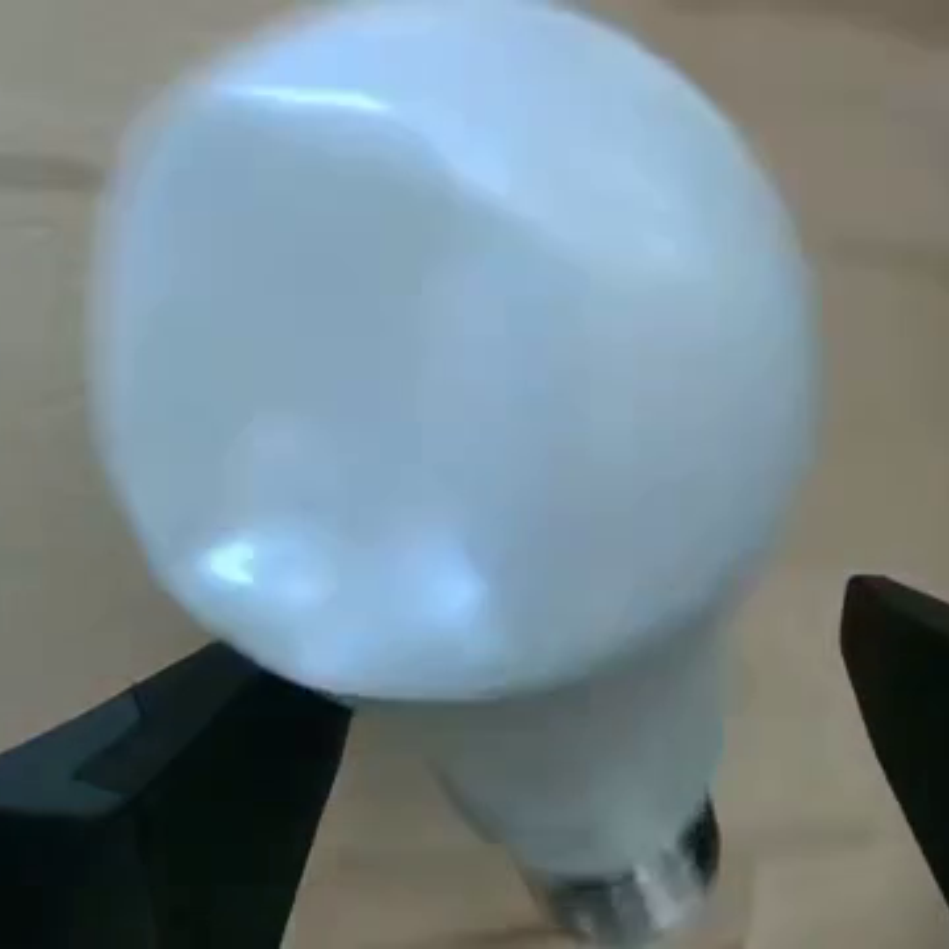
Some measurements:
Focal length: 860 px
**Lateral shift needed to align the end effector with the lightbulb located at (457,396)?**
left by 0.7 in

